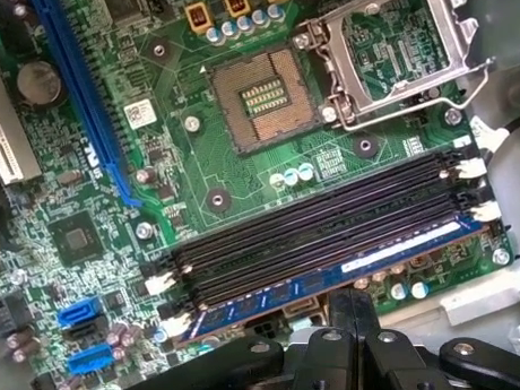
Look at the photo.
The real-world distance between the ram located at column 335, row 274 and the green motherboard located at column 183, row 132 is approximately 9.7 centimetres.
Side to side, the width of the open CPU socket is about 4.0 centimetres.
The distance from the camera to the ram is 19.3 centimetres.
